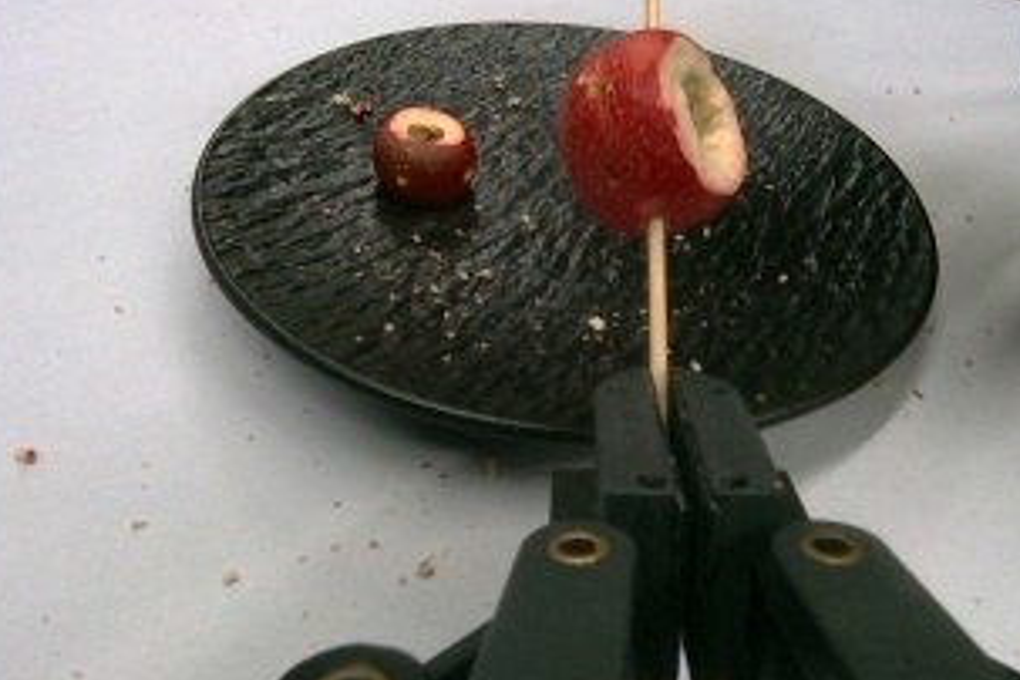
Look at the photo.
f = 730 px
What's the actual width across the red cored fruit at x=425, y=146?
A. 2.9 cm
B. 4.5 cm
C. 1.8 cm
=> A
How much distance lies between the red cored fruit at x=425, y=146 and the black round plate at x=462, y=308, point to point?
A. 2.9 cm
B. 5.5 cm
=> B
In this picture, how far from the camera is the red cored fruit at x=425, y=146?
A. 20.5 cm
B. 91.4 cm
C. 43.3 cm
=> A
